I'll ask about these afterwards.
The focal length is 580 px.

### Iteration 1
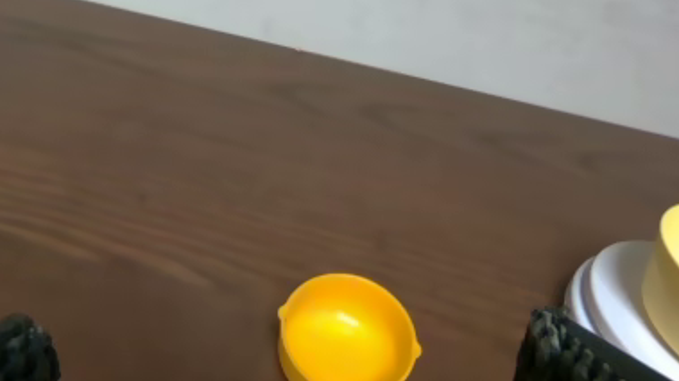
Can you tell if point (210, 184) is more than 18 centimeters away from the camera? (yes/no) yes
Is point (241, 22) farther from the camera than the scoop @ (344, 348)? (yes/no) yes

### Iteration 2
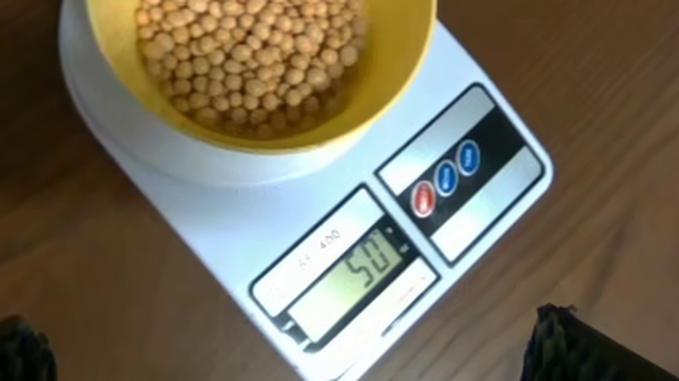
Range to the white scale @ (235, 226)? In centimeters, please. The white scale @ (235, 226) lies at roughly 24.0 centimeters from the camera.
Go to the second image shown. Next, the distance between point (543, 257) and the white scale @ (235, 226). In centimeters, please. The actual distance between point (543, 257) and the white scale @ (235, 226) is close to 15.3 centimeters.
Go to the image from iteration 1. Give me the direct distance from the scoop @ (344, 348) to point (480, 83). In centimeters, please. The distance separating the scoop @ (344, 348) and point (480, 83) is roughly 40.7 centimeters.

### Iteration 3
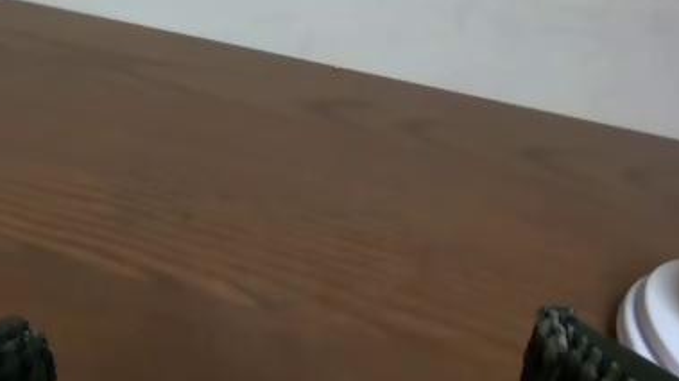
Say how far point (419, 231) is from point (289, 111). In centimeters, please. Measured in 3D, the distance from point (419, 231) to point (289, 111) is 17.1 centimeters.
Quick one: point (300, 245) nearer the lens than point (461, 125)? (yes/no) yes
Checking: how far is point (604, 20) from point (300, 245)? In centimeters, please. Between point (604, 20) and point (300, 245), the distance is 39.8 centimeters.
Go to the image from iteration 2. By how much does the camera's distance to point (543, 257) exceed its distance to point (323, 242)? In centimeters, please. The offset in depth of point (543, 257) relative to point (323, 242) is 4.5 centimeters.
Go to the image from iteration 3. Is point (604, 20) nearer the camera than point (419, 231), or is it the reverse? Of point (419, 231) and point (604, 20), the one nearer the lens is point (419, 231).
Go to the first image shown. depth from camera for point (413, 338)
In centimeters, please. The camera is separated from point (413, 338) by 28.4 centimeters.
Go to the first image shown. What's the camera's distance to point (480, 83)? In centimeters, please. The camera depth at point (480, 83) is 62.6 centimeters.
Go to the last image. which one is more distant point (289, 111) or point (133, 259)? Of point (289, 111) and point (133, 259), the more distant from the viewpoint is point (289, 111).
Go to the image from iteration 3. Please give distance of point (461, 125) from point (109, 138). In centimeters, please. The vector from point (461, 125) to point (109, 138) has a length of 31.7 centimeters.
